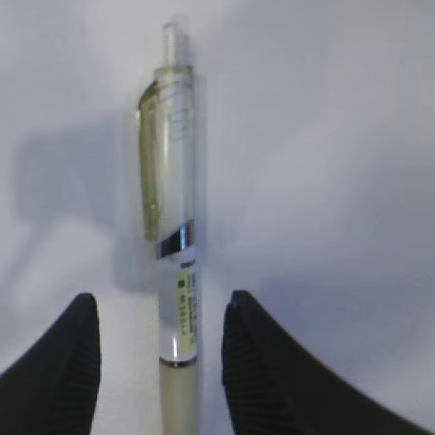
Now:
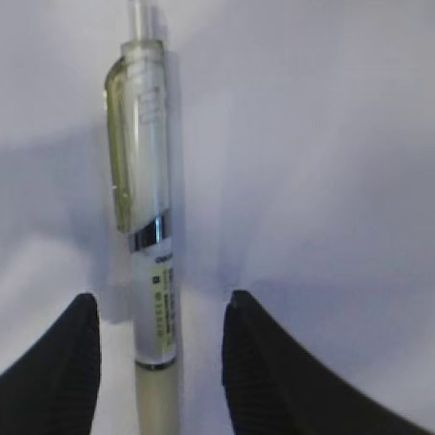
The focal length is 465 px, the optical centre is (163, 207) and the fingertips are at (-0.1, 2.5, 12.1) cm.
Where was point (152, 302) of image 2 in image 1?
[177, 305]
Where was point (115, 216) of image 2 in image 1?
[144, 225]
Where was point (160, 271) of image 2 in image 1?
[184, 276]
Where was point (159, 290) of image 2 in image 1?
[183, 293]
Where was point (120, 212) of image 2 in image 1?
[148, 223]
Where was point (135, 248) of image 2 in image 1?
[161, 255]
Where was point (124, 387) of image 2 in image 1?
[149, 383]
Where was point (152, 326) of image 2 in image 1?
[177, 327]
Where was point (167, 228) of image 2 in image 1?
[191, 237]
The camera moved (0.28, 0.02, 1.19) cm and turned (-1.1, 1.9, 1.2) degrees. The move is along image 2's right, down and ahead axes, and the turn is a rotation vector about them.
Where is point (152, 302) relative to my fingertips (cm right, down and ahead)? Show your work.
In image 1: (177, 305)
Lens distortion: small
Without the rotation = (177, 305) rotated by (1.1, -1.9, -1.2) degrees = (163, 296)
Parallax in x = 163 − 152 = 11 px
Pixels from centre = 163 − 163 = 0 px
Depth = (focal length × move right − pixels from centre × move ahead) / parallax = (465 × 0.28 − 0 × 1.19) / 11 = (130.2 − 0) / 11 = 130.2 / 11 = 11.8 cm
Right of the camera = (x − centre x) × depth / focal length = (152 − 163) × 11.8 / 465 = -0.3 cm
Down from the camera = (y − centre y) × depth / focal length = (302 − 207) × 11.8 / 465 = 2.4 cm
From the fingertips = (right, down, depth) − fingertips = (-0.3, 2.4, 11.8) − (-0.1, 2.5, 12.1) = (-0.2, -0.1, -0.3) cm
Is that point where the fingertips would close? yes
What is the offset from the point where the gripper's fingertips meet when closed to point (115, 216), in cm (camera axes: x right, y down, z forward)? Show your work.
In image 1: (144, 225)
Lens distortion: small
Without the rotation = (144, 225) rotated by (1.1, -1.9, -1.2) degrees = (129, 217)
Parallax in x = 129 − 115 = 14 px
Pixels from centre = 129 − 163 = -34 px
Depth = (focal length × move right − pixels from centre × move ahead) / parallax = (465 × 0.28 − (-34) × 1.19) / 14 = (130.2 − (-40.46)) / 14 = 170.66 / 14 = 12.2 cm
Right of the camera = (x − centre x) × depth / focal length = (115 − 163) × 12.2 / 465 = -1.3 cm
Down from the camera = (y − centre y) × depth / focal length = (216 − 207) × 12.2 / 465 = 0.2 cm
From the fingertips = (right, down, depth) − fingertips = (-1.3, 0.2, 12.2) − (-0.1, 2.5, 12.1) = (-1.2, -2.3, 0.1) cm
Is that point where the fingertips would close? no
